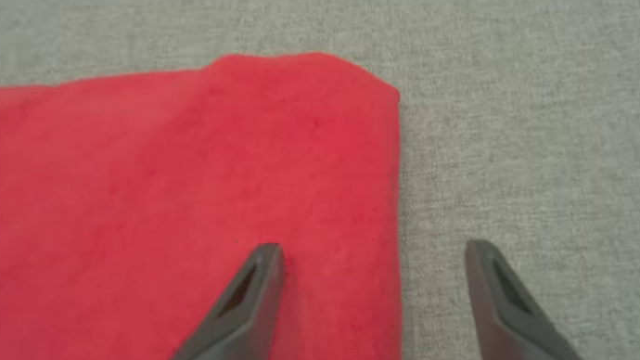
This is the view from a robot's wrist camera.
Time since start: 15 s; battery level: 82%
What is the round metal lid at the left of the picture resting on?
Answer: It's soft fabric, not a metal lid
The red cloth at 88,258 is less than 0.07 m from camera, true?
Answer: No
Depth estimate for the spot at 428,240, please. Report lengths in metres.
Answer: Roughly 0.130 m
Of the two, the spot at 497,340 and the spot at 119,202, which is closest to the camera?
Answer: The spot at 497,340
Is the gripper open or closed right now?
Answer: It's open
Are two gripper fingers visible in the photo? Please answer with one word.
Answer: Yes
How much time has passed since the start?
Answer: 15 seconds have passed since the start.
